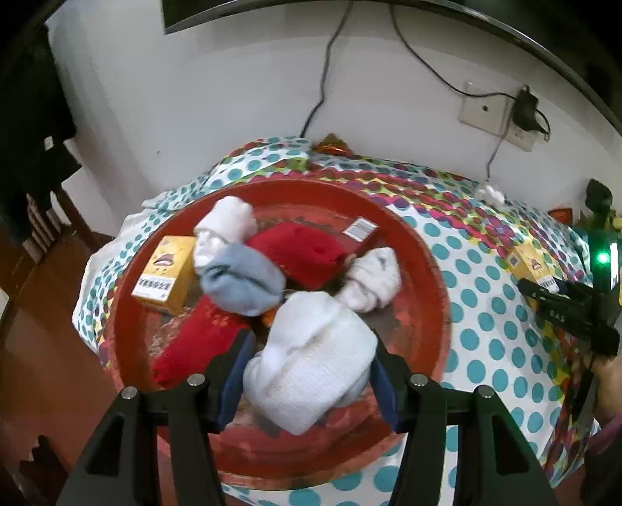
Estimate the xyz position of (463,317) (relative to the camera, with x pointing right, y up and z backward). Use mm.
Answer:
(160, -50, -203)

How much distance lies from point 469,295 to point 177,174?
28.95 inches

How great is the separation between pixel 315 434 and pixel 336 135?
1.498 ft

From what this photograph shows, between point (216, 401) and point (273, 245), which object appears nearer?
point (216, 401)

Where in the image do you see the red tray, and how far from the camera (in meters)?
(439,280), 0.190 meters

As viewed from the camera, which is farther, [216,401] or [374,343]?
[374,343]

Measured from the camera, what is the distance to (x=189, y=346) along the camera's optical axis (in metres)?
0.147

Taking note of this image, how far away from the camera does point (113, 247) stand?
473 mm

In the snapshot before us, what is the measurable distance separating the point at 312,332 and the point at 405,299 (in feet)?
0.525

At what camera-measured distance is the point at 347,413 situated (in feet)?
0.517

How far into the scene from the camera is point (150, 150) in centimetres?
53.1

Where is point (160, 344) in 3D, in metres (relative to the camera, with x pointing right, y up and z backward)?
(-0.143, -0.074, -0.192)

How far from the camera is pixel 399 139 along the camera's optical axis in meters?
0.368

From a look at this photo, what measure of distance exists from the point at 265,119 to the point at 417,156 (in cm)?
30.7

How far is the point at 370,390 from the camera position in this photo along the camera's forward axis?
0.551ft

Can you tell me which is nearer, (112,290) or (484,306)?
(484,306)

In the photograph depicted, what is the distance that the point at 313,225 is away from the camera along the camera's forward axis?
11.32 inches

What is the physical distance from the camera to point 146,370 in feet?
0.567
